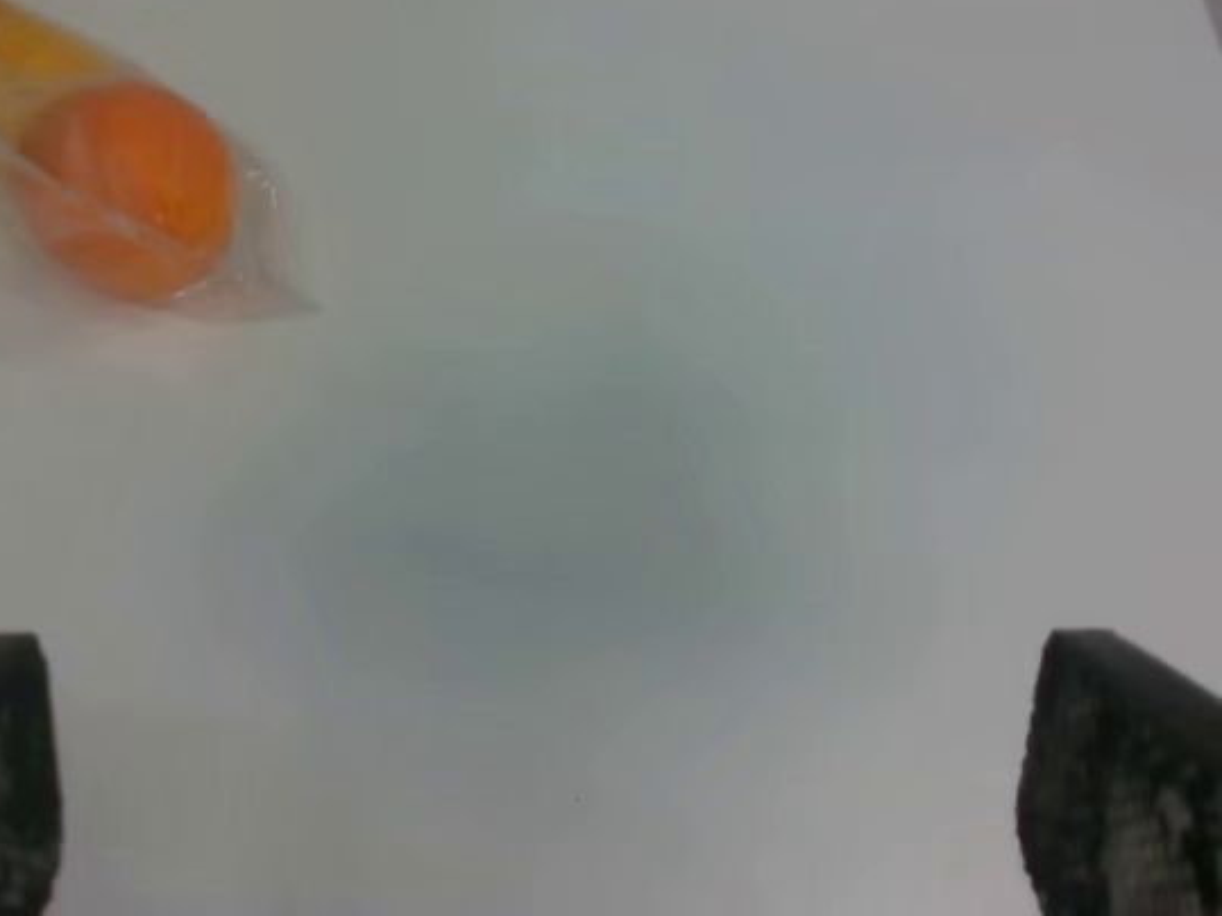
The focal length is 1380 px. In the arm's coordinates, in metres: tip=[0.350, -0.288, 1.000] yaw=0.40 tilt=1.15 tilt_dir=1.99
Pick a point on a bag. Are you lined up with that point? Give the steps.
Bag: pixel (46, 146)
Going straight down, the gripper lands: below the image
Offset right in the image ~ -0.154 m
Offset up in the image ~ 0.331 m
Image right, in the arm's axes = (cos(yaw), sin(yaw)) = (cos(0.40), sin(0.40)) = (0.921, 0.389)
Image up, in the arm's axes = (-sin(yaw), cos(yaw)) = (-0.389, 0.921)
Move = offset right * image right + offset up * image up = -0.154 * (0.921, 0.389) + 0.331 * (-0.389, 0.921) = (-0.271, 0.245) m
New position = tip + move = (0.350, -0.288) + (-0.271, 0.245) = (0.079, -0.043) m
Distance to move = sqrt((-0.271)**2 + 0.245**2) = 0.365 m
Lined up (within 0.02 m)? 0.365 >= 0.02, so no
